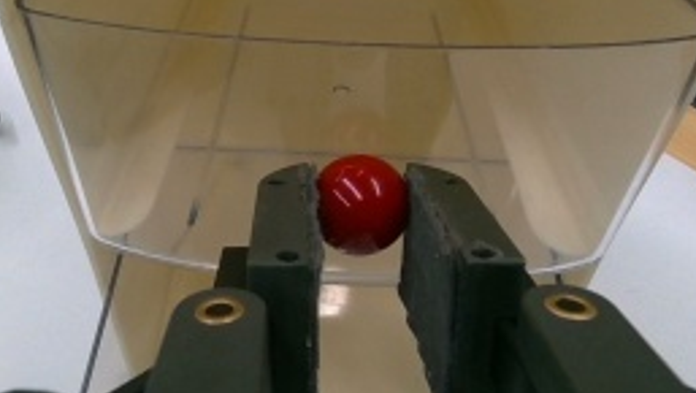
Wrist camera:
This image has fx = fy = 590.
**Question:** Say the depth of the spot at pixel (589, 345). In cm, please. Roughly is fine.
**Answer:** Approx. 7 cm

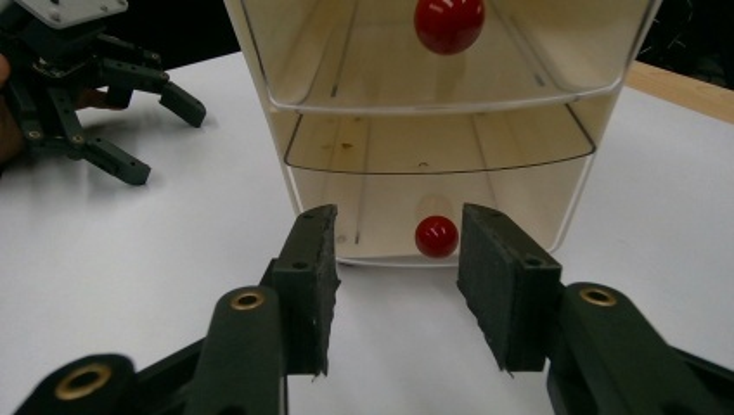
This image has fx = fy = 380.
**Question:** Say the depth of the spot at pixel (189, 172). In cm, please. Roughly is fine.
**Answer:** Approx. 30 cm

